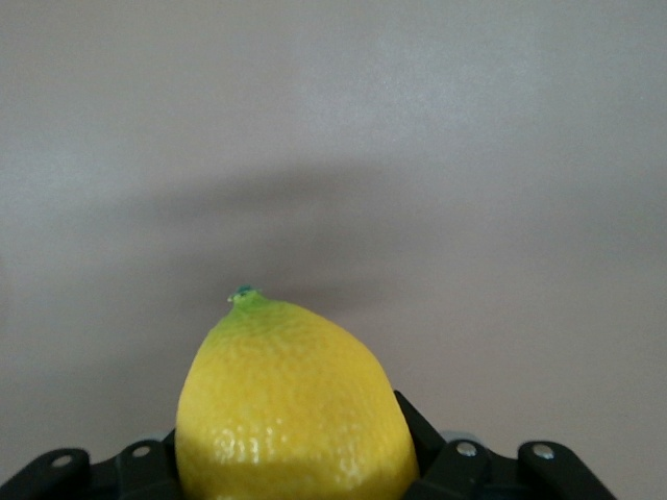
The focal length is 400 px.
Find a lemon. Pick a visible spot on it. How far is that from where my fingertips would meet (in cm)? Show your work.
Where the fingertips would meet: pixel (309, 398), depth ≈ 16.4 cm
Lemon: pixel (290, 416), depth ≈ 9.2 cm
Forward = object depth - fingertip depth = 9.2 - 16.4 = -7.2 cm
Right of the fingertips ≈ 0.0 cm
Down from the fingertips ≈ -2.2 cm
Straight-line distance = sqrt(forward^2 + right^2 + down^2) = sqrt((-7.2)^2 + 0.0^2 + (-2.2)^2) = 7.5 cm
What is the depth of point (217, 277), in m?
0.370
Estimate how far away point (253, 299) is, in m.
0.131
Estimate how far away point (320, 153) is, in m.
0.338
